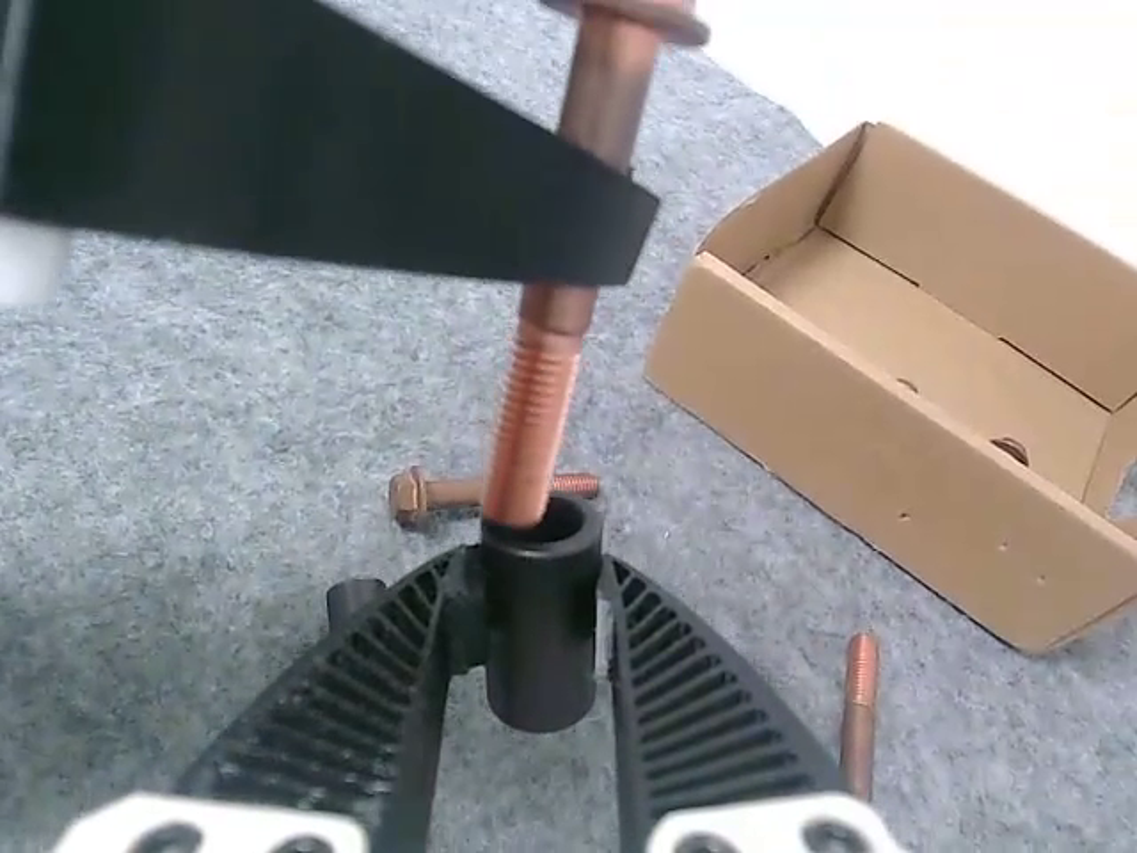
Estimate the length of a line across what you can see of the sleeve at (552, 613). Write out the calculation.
True size ≈ 1.7 cm
Edges: (487, 613), (596, 613)
Size in pixels = 596 - 487 = 109 px
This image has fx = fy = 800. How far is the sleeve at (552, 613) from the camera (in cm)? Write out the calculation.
Depth = focal length * true size / size in pixels = 800 * 1.7 / 109 = 12.5 cm
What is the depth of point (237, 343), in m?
0.298
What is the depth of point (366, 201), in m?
0.062
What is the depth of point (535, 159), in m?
0.074
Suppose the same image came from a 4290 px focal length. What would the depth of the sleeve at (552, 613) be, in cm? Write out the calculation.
Depth = focal length * true size / size in pixels = 4290 * 1.7 / 109 = 66.9 cm
